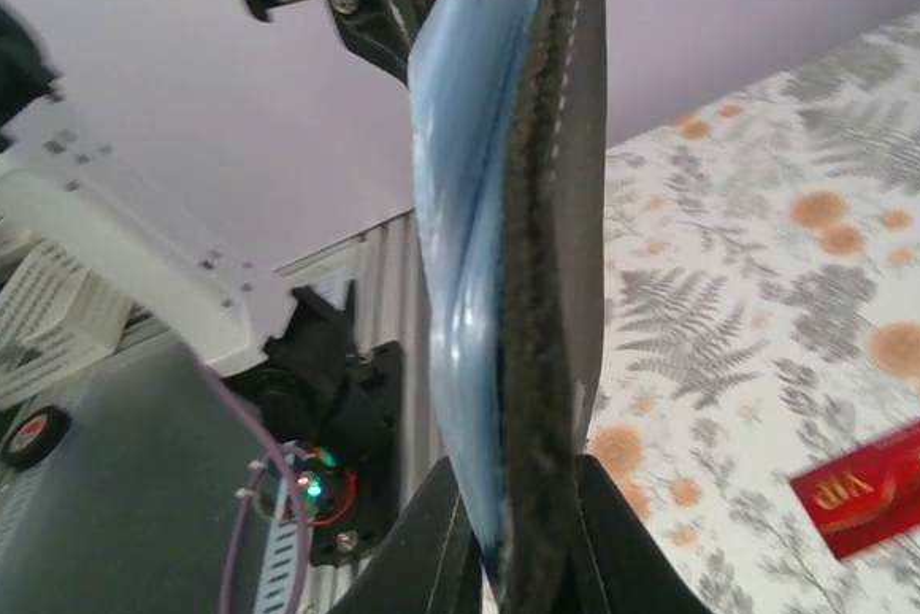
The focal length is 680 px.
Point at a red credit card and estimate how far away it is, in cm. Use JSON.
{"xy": [895, 481], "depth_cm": 37.1}
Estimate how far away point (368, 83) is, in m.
0.700
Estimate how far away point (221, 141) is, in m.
0.727
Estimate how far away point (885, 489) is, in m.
0.371
